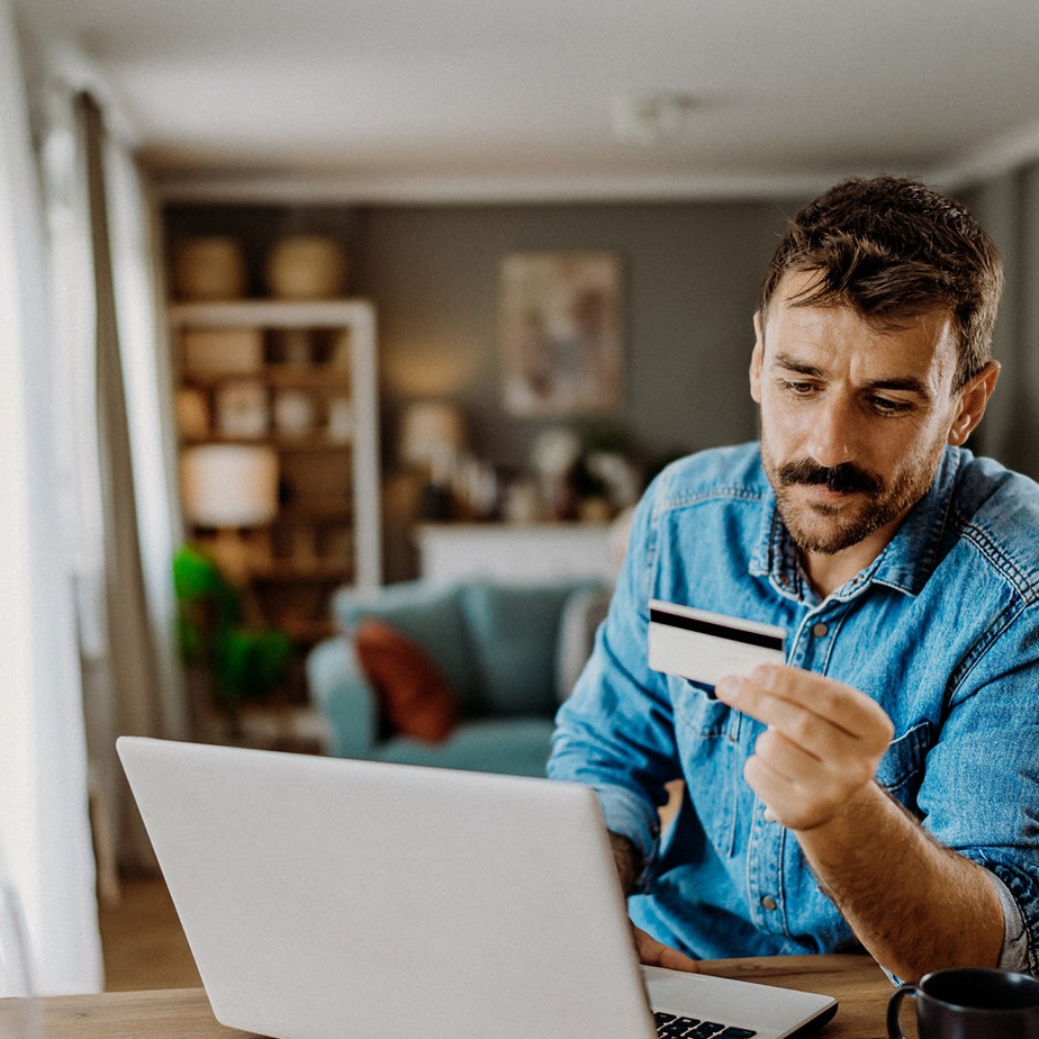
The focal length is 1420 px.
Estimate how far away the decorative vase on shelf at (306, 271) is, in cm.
660.2
